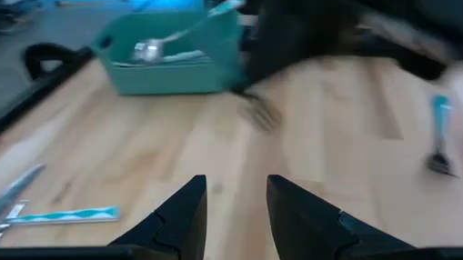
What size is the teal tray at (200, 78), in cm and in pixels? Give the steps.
Physical span: about 19.0 cm
Edges: (97, 54), (237, 51)
Apparent span = sqrt((237 - 97)^2 + (54 - 51)^2) = 140 px
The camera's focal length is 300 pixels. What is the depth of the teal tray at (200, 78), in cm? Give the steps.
Depth = focal length * physical span / apparent span = 300 * 19.0 / 140 = 40.7 cm
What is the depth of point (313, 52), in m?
0.181
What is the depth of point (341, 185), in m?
0.282
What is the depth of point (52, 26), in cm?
311.9
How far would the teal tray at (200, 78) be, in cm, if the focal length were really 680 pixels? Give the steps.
Depth = focal length * physical span / apparent span = 680 * 19.0 / 140 = 92.3 cm
